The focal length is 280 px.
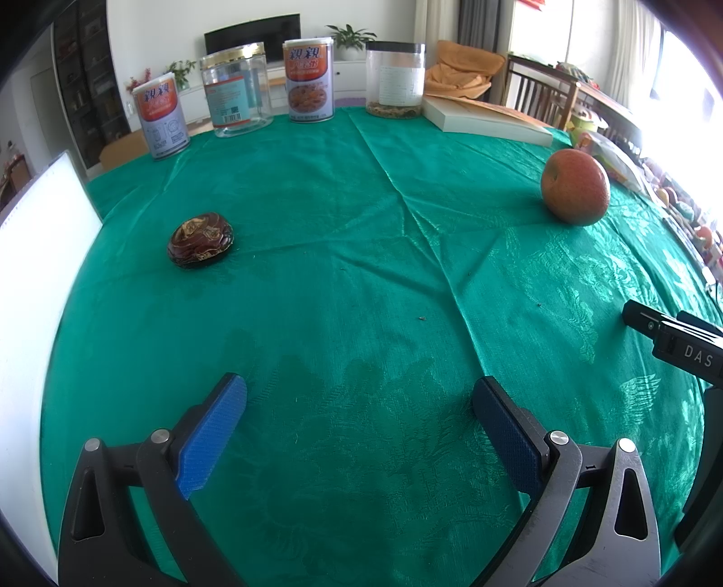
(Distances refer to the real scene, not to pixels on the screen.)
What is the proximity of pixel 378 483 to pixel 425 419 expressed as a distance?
1.28 inches

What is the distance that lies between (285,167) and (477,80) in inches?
68.34

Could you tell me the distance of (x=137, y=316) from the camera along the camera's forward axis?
0.133 meters

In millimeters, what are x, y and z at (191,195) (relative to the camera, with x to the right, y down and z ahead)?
(-152, -94, 210)

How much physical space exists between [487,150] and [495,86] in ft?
7.348

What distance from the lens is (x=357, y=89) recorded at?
2012mm

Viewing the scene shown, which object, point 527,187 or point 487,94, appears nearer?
point 527,187

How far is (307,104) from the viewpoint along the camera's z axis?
29.0 centimetres

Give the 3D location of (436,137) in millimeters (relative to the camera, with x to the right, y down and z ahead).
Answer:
(93, -190, 281)

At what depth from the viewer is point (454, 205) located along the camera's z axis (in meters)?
0.193

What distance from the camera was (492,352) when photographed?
122mm

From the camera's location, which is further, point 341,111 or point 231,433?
point 341,111

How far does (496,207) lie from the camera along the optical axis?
0.196 meters

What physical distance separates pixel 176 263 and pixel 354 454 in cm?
14.6

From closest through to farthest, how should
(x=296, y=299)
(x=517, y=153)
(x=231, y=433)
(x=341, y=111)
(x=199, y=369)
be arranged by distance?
(x=231, y=433) → (x=199, y=369) → (x=296, y=299) → (x=517, y=153) → (x=341, y=111)

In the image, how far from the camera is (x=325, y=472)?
0.302 ft

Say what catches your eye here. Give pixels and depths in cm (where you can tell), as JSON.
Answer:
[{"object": "clear canister", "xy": [396, 79]}, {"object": "clear jar", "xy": [235, 89]}, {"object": "green tablecloth", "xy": [362, 271], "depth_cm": 15.2}]

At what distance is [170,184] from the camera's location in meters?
0.229
